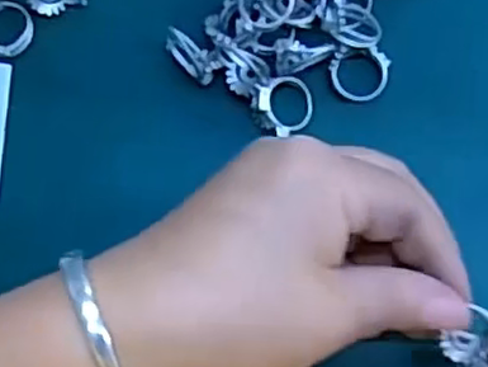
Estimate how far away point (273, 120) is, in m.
0.302
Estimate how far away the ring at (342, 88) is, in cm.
30.5
